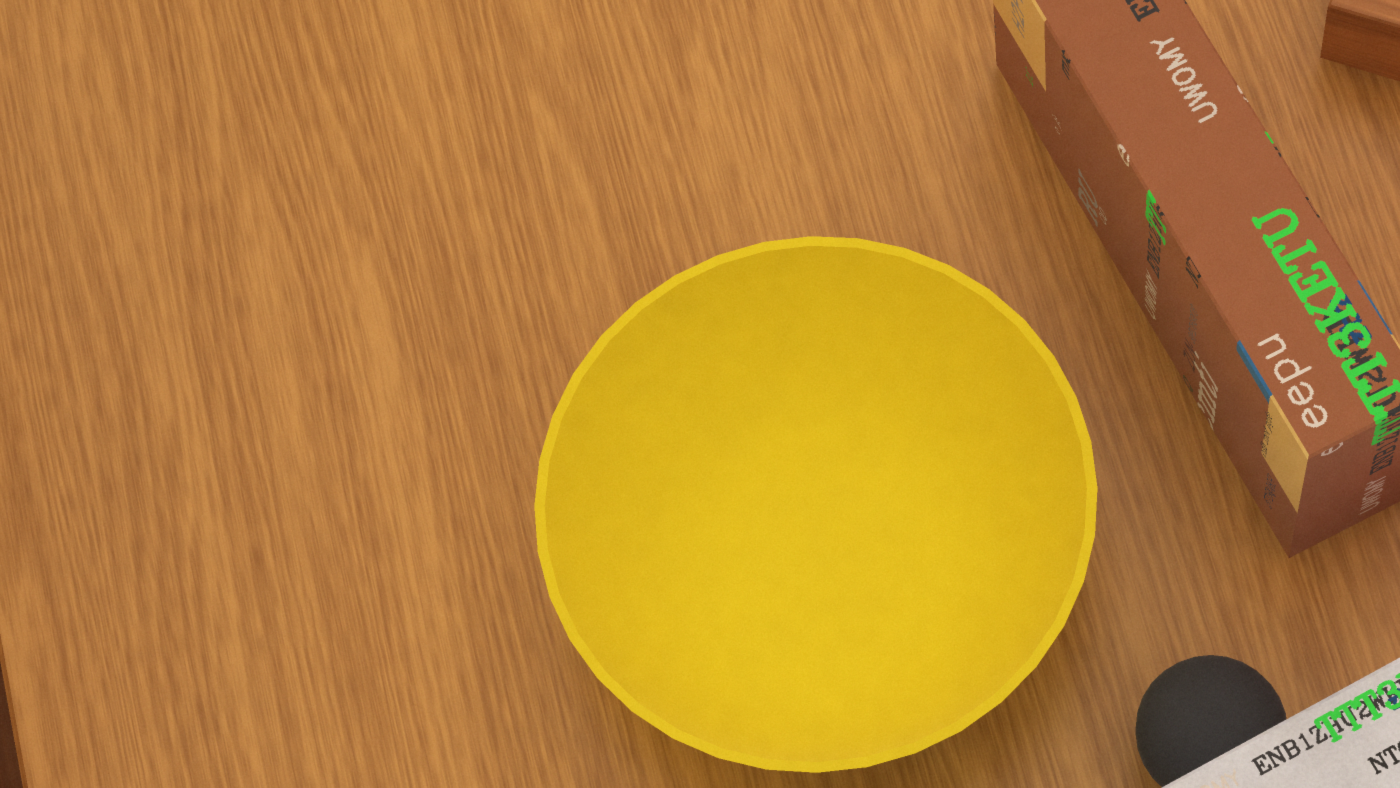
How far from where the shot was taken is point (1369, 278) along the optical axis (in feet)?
3.406

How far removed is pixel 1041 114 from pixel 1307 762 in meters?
0.389

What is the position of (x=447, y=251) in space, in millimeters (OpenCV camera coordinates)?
(-79, -45, 1073)

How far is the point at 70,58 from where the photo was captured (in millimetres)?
1110

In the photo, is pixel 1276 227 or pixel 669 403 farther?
pixel 669 403

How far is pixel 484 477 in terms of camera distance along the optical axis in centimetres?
104.6

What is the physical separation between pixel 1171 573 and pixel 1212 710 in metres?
0.069

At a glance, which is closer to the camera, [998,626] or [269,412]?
[998,626]

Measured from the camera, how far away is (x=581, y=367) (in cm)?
100.4

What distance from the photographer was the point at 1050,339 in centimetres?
104.2

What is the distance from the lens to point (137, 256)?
3.554 feet

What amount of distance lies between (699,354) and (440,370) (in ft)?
0.284

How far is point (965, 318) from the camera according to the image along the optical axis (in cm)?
100.9

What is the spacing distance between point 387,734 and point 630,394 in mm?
124

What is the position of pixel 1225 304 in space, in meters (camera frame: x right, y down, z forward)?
(0.144, -0.025, 0.943)

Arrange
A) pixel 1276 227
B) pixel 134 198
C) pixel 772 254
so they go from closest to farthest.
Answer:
pixel 1276 227 → pixel 772 254 → pixel 134 198

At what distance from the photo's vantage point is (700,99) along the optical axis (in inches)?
42.59
